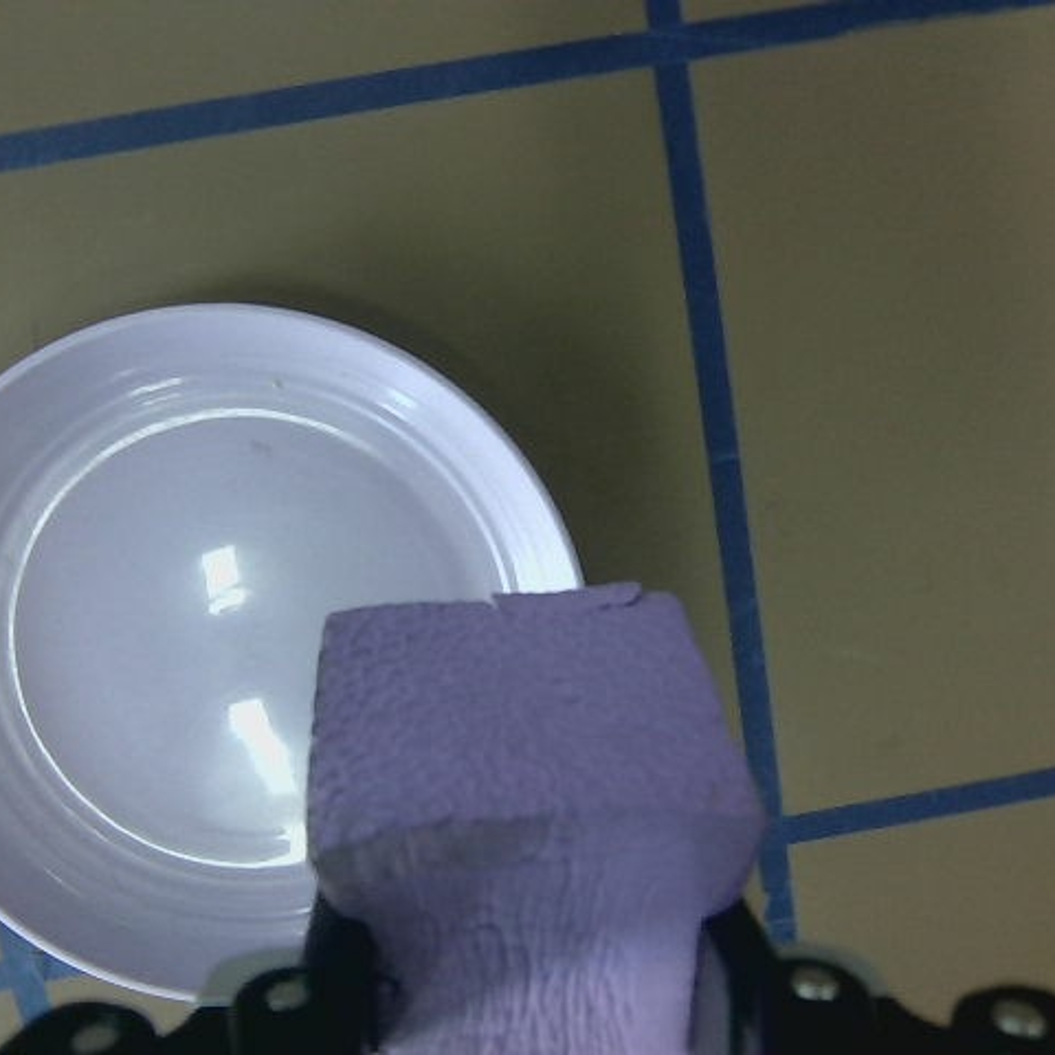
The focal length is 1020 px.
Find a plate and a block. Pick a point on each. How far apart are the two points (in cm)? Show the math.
Plate: pixel (126, 638), depth ~ 29.7 cm
Block: pixel (524, 820), depth ~ 12.2 cm
Gap across the image ~ 10.2 cm
Depth gap = 29.7 - 12.2 = 17.5 cm
Total distance = sqrt(gap across the image**2 + depth gap**2) = sqrt(10.2**2 + 17.5**2) = 20.3 cm
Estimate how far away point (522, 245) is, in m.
0.288
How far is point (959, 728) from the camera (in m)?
0.318
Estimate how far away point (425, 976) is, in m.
0.128
